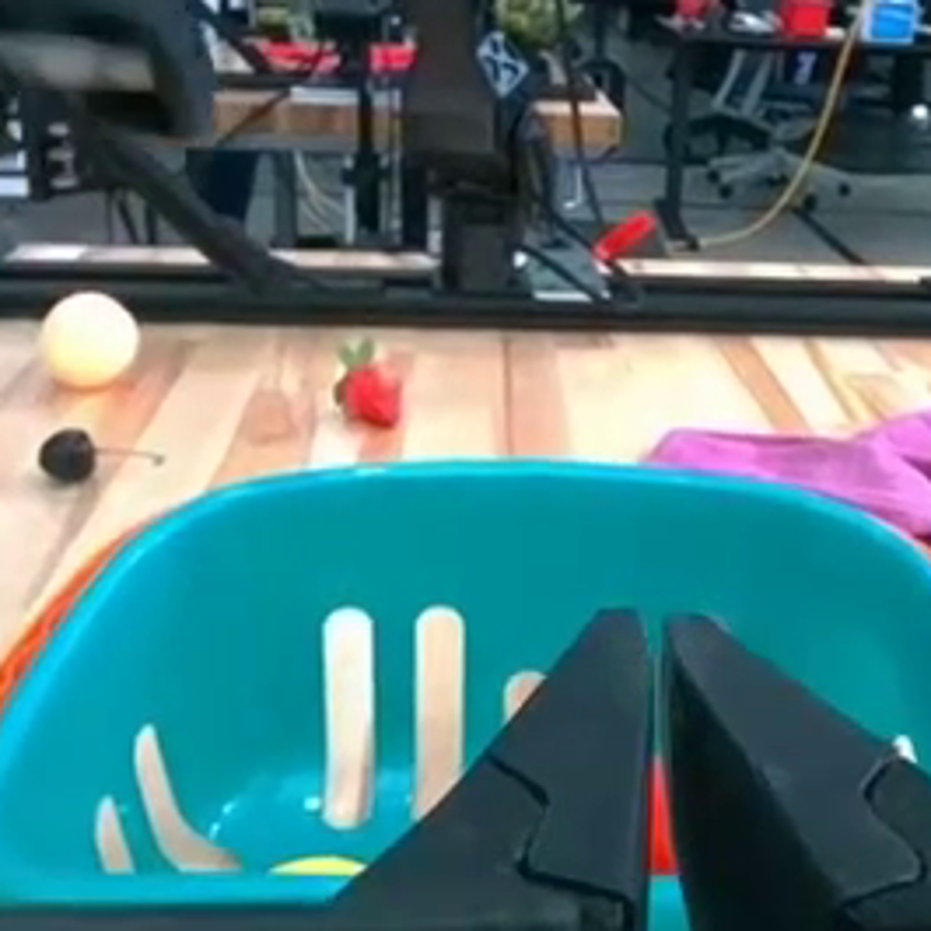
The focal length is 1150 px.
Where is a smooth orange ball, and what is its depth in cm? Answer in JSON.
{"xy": [92, 334], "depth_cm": 61.9}
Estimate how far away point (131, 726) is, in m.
0.286
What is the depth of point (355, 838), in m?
0.326
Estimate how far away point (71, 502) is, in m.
0.509
